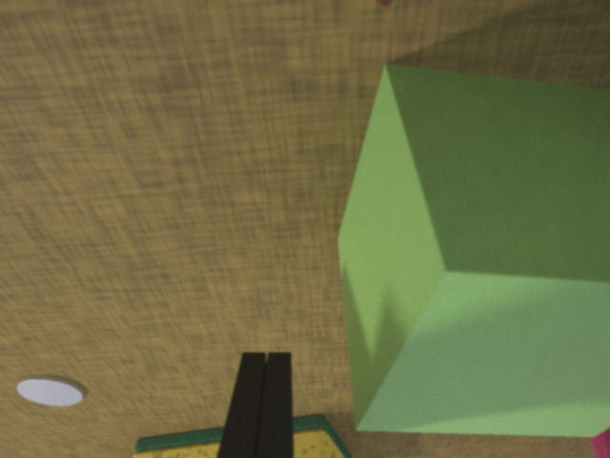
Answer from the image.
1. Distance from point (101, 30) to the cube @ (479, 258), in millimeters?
74 millimeters
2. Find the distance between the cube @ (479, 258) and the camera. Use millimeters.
55 millimeters
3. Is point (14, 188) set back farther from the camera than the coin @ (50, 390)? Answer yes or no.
No
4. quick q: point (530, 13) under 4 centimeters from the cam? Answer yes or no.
No
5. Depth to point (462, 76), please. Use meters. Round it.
0.09 meters
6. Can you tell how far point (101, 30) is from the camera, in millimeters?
81 millimeters
